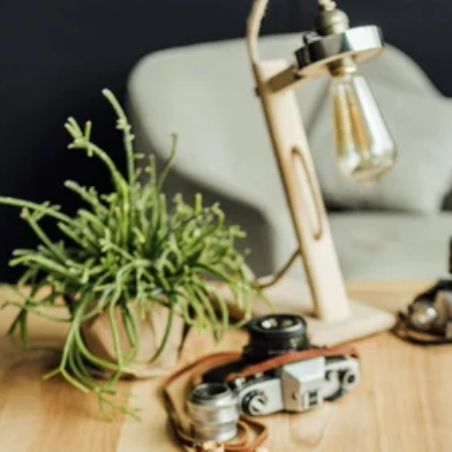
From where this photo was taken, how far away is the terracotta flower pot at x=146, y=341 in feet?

The camera sees the terracotta flower pot at x=146, y=341 at a depth of 6.4ft.

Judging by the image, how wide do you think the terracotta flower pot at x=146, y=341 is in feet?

The terracotta flower pot at x=146, y=341 is roughly 0.3ft across.

